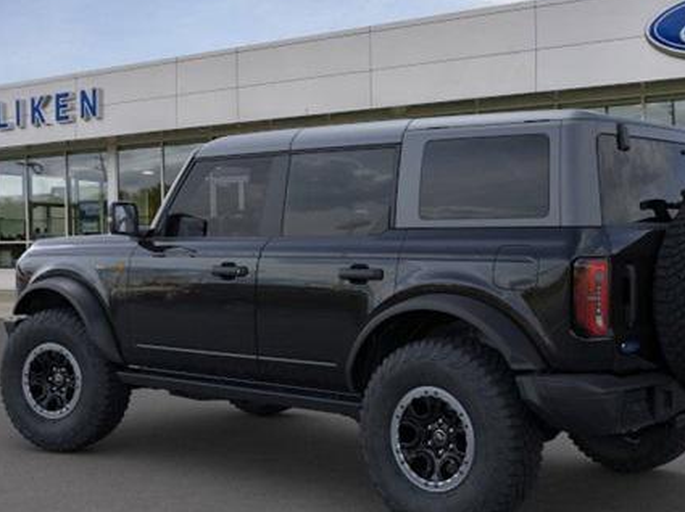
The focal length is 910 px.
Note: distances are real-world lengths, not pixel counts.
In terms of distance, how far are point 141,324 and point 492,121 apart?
2.54 meters

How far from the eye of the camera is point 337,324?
15.4ft

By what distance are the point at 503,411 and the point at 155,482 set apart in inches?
89.6

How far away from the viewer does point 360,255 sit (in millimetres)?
4639

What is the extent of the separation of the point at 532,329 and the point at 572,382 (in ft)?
0.93

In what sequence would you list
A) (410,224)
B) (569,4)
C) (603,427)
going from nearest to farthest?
(603,427), (410,224), (569,4)

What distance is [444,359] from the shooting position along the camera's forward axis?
4.18m

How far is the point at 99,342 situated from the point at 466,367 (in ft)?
8.74

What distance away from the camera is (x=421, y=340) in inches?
176

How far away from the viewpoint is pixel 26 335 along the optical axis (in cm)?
616

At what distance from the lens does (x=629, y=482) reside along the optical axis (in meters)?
5.10

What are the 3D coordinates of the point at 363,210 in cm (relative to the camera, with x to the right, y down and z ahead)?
(11, -24, 479)

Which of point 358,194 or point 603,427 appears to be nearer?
point 603,427

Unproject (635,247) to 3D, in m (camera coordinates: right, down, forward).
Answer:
(1.30, -0.04, 3.99)

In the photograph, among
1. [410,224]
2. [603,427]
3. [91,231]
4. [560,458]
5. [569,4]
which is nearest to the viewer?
[603,427]

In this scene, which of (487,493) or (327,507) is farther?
(327,507)

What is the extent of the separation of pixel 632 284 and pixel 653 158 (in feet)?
3.05

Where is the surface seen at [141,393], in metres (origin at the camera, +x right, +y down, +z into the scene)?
(-1.81, 1.24, 8.35)

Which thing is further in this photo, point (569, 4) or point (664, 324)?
point (569, 4)

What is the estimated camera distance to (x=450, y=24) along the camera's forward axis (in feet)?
52.1

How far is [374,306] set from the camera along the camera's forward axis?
4.51m

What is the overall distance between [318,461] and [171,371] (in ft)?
3.51

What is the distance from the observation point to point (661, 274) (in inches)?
158
